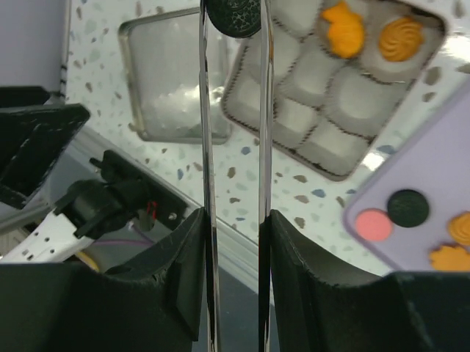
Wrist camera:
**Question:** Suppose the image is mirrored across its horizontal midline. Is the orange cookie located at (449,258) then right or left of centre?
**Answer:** right

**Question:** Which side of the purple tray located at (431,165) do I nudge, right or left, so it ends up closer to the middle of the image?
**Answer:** right

